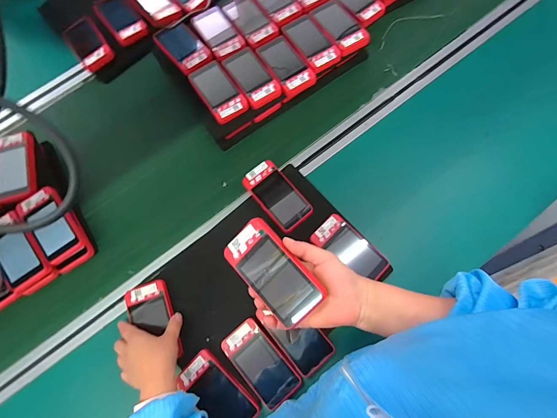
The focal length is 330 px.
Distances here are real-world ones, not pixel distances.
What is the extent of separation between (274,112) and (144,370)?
0.459 m

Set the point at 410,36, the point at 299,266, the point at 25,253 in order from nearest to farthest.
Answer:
the point at 299,266, the point at 25,253, the point at 410,36

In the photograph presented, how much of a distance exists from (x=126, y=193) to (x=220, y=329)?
1.028 ft

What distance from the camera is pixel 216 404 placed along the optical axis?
1.612 feet

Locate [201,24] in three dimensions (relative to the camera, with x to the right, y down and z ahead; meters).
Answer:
(-0.144, -0.344, 0.614)

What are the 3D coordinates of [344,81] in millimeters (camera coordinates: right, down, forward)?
(130, -253, 654)

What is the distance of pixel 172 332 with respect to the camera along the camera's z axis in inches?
18.63

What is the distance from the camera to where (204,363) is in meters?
0.482

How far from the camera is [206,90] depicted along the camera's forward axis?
22.95 inches

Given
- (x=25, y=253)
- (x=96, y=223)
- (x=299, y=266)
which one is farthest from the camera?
(x=96, y=223)

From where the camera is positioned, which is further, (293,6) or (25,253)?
(293,6)

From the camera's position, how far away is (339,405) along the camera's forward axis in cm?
24.4

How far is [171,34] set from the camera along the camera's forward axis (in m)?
0.617

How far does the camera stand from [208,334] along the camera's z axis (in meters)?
0.510

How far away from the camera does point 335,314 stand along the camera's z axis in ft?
1.190

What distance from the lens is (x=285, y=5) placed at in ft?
2.052

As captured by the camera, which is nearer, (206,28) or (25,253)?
(25,253)

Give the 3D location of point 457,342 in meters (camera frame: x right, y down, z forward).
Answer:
(0.132, 0.098, 0.242)

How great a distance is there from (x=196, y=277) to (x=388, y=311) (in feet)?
1.016

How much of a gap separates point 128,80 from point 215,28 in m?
0.201

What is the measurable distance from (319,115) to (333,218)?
0.245 metres

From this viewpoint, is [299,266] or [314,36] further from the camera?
[314,36]

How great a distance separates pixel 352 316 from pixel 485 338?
0.144 metres
